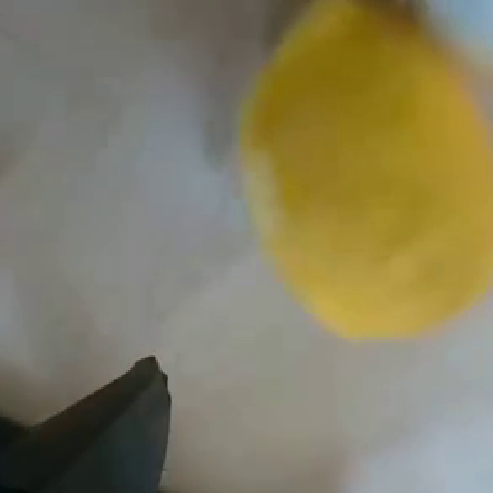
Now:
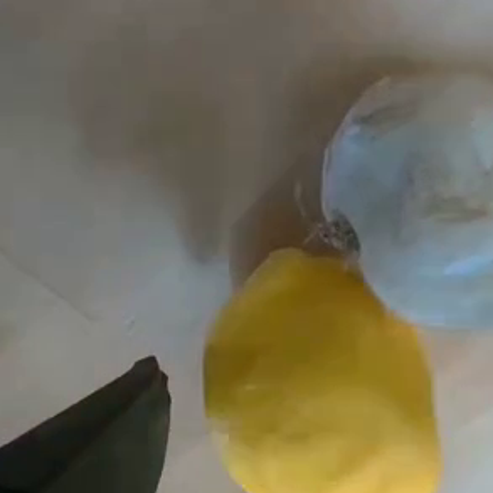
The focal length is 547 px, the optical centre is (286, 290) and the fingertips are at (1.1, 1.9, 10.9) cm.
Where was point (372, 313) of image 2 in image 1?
[432, 57]
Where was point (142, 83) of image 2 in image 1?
out of view
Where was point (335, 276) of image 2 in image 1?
[390, 11]
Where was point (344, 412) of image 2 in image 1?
[402, 190]
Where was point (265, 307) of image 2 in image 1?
[309, 61]
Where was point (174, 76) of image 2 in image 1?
out of view
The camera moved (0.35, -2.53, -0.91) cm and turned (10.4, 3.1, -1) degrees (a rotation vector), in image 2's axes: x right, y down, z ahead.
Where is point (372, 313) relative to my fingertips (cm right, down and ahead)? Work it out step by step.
Same point in image 1: (432, 57)
Lens distortion: small
Without the rotation = (432, 57) rotated by (-10.4, -3.1, 1) degrees = (396, 171)
Parallax in y = 171 − 313 = -142 px
Pixels from centre = 171 − 290 = -119 px
Depth = (focal length × move down − pixels from centre × move ahead) / parallax = (547 × (-2.53) − (-119) × (-0.91)) / (-142) = (-1383.91 − 108.29) / (-142) = -1492.2 / (-142) = 10.5 cm
Right of the camera = (x − centre x) × depth / focal length = (372 − 286) × 10.5 / 547 = 1.7 cm
Down from the camera = (y − centre y) × depth / focal length = (313 − 290) × 10.5 / 547 = 0.4 cm
Offset = (right, down, depth) − fingertips = (1.7, 0.4, 10.5) − (1.1, 1.9, 10.9) = (0.6, -1.5, -0.4) cm
Would the fingertips close on that exact spot? maybe
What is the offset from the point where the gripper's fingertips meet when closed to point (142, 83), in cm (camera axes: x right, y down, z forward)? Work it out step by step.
Same point in image 1: out of view, so can't triangulate
Estimated depth ≈ 10.9 cm
Right of the camera = (x − centre x) × depth / focal length = (142 − 286) × 10.9 / 547 = -2.9 cm
Down from the camera = (y − centre y) × depth / focal length = (83 − 290) × 10.9 / 547 = -4.1 cm
Offset = (right, down, depth) − fingertips = (-2.9, -4.1, 10.9) − (1.1, 1.9, 10.9) = (-4.0, -6.0, 0.0) cm
Would the fingertips close on that exact spot? no
